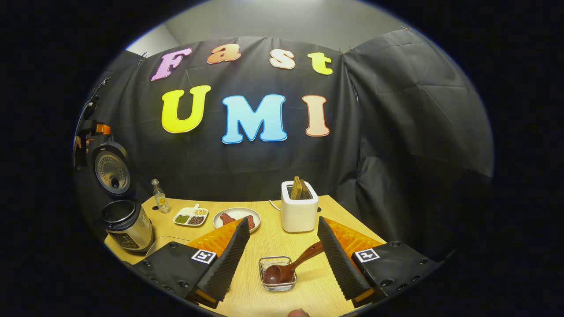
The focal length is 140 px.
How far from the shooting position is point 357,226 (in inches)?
17.62

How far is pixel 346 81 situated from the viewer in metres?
0.82

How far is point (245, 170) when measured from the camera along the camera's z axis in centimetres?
77.7

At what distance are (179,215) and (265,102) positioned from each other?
2.688 feet

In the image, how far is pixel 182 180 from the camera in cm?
68.4

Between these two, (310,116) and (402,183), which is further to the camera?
(310,116)

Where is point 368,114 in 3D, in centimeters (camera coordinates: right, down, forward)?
(53.5, -34.1, 73.2)

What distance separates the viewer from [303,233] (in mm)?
459

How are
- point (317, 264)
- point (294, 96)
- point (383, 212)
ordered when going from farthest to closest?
point (294, 96), point (383, 212), point (317, 264)

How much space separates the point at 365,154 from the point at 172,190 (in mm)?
1263

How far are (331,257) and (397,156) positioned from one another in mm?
758

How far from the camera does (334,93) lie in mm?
835

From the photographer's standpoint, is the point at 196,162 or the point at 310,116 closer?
the point at 196,162

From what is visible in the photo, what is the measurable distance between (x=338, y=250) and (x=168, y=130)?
937 millimetres

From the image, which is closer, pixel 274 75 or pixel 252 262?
pixel 252 262

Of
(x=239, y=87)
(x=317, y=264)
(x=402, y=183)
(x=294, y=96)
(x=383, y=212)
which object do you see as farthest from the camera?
(x=294, y=96)

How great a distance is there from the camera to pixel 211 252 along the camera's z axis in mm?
63

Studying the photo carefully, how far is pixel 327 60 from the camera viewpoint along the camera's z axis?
0.80 meters

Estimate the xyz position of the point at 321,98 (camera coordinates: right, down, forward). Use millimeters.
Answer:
(245, -469, 816)

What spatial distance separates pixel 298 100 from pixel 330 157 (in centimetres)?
46.4

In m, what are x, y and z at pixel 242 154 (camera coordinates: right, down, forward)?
(-0.233, -0.043, 0.761)

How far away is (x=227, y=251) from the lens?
0.07 m

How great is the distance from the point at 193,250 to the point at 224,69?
98.3 cm
